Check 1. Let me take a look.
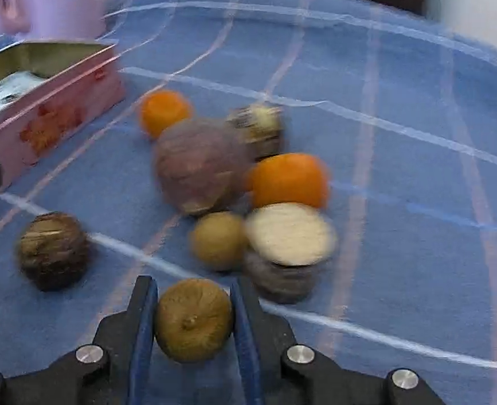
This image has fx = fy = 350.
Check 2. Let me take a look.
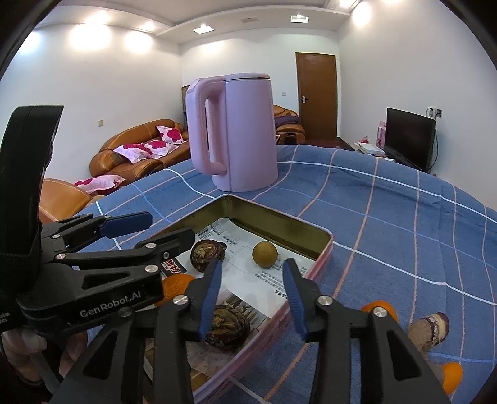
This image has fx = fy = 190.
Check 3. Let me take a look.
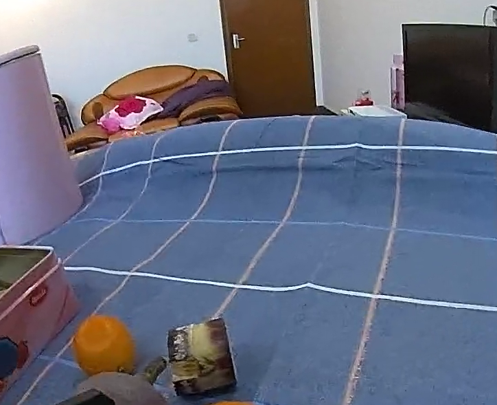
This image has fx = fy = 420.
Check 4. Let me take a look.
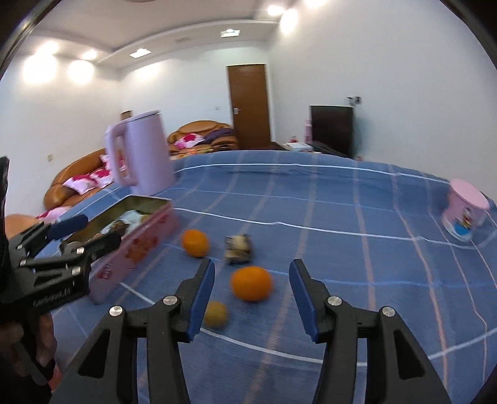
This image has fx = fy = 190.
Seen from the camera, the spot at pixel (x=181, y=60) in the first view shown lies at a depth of 0.342 m.
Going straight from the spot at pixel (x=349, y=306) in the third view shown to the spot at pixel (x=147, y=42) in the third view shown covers 4.323 m.
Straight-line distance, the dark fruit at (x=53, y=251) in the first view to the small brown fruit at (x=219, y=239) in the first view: 0.070 m.
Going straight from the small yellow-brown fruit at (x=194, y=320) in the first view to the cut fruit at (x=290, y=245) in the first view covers 0.049 m.
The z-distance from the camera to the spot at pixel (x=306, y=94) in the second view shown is 3.396 m.
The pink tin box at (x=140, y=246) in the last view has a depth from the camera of 0.234 m.
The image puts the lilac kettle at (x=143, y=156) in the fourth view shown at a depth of 0.406 m.
